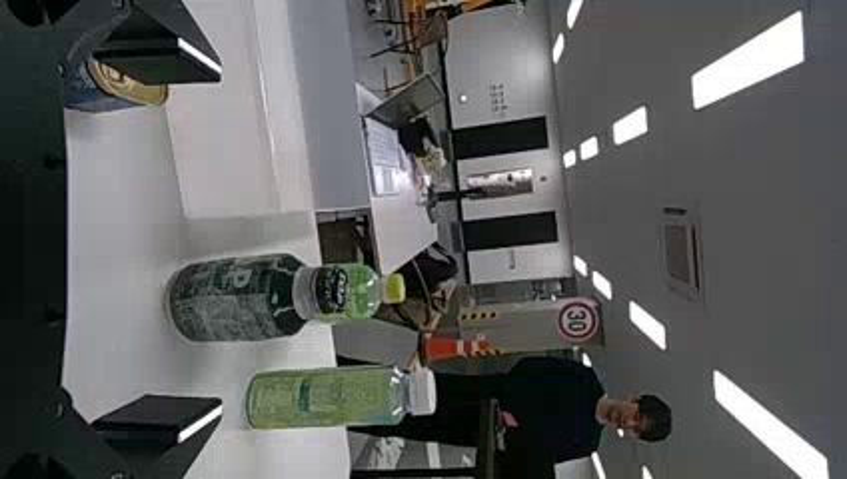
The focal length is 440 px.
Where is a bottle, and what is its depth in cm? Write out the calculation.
Location: (362, 394)
Endpoints: (246, 400), (433, 393)
Size in pixels = sqrt((433 - 246)^2 + (400 - 393)^2) = 187 px
Physical size: about 18.4 cm
Distance = focal length * physical size / size in pixels = 440 * 18.4 / 187 = 43.3 cm
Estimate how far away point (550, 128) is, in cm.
733.6
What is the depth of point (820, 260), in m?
2.407
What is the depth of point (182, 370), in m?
0.348
